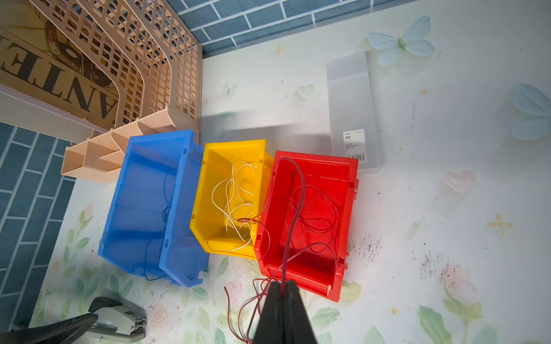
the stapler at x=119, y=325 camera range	37.9 cm
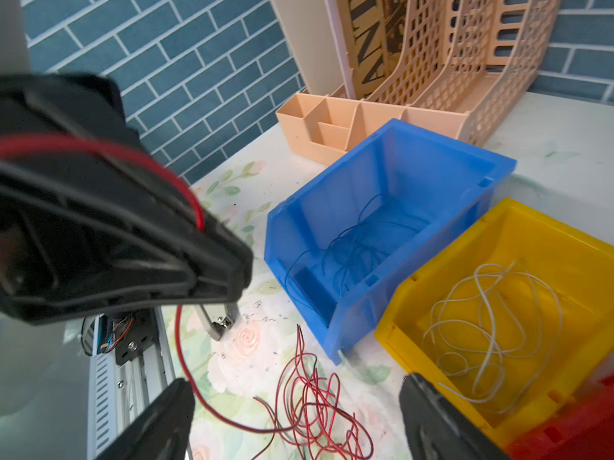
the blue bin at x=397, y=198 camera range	39.3 cm
